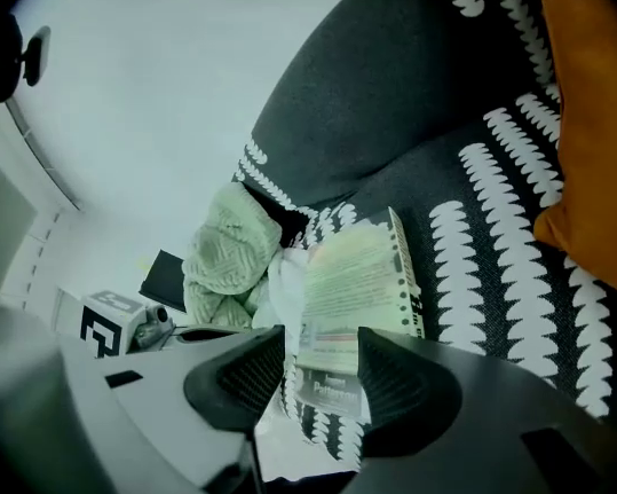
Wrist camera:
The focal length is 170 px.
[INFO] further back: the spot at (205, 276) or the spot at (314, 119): spot at (205, 276)
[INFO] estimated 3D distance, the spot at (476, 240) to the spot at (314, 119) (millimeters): 347
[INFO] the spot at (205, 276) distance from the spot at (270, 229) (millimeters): 229
